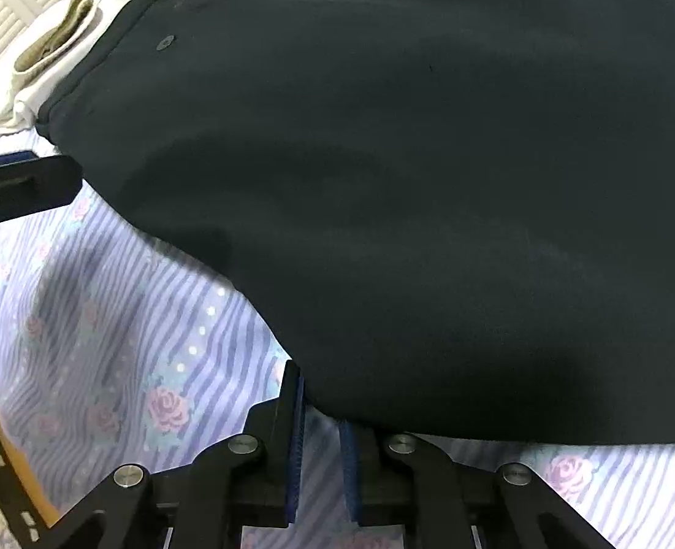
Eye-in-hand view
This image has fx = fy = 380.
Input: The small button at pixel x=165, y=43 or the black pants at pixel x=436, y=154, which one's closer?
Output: the black pants
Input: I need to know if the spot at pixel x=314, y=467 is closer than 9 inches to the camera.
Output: yes
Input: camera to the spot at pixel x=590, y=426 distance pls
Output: around 2.9 inches
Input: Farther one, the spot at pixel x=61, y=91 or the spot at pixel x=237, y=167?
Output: the spot at pixel x=61, y=91
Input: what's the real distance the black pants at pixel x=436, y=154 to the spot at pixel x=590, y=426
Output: around 3.4 inches
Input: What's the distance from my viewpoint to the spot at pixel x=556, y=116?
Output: around 3.9 inches
